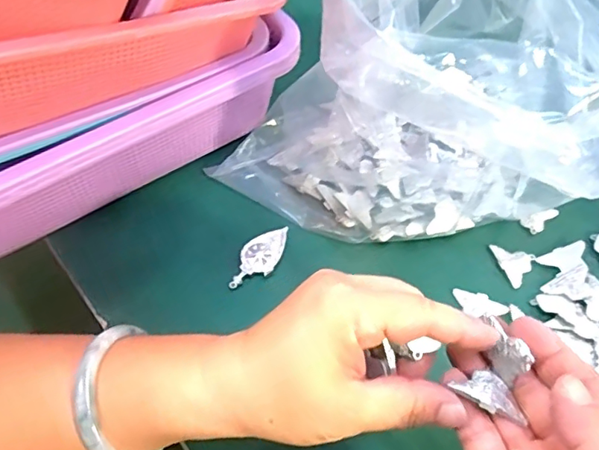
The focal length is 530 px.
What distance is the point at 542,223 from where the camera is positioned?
397 millimetres

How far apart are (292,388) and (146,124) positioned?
0.646 ft

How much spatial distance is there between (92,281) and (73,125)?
110 mm

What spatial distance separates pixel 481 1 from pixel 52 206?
307mm

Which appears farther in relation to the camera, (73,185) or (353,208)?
(353,208)

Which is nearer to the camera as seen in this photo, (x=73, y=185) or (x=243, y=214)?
(x=73, y=185)

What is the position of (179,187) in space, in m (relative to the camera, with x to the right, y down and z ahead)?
(-0.095, -0.030, 0.420)

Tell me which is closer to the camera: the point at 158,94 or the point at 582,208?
the point at 158,94

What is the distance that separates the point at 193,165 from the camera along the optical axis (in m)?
0.43

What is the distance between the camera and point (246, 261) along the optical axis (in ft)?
1.22

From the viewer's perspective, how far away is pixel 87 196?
370 millimetres

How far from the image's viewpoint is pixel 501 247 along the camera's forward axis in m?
0.38

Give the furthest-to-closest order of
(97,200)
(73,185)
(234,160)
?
(234,160)
(97,200)
(73,185)

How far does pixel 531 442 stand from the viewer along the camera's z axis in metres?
0.23

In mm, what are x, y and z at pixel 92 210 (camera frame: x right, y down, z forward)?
(-153, -11, 395)

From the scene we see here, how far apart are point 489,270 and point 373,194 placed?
0.10m

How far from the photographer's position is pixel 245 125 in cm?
43.4

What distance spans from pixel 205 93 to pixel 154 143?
0.05 metres

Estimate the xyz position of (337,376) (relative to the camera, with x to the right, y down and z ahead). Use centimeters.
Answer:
(1.6, 6.3, 22.1)

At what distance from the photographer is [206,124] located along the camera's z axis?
381 mm

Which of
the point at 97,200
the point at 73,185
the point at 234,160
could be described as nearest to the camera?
the point at 73,185

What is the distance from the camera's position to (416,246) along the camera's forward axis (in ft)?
1.25

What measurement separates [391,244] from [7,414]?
25.5 cm
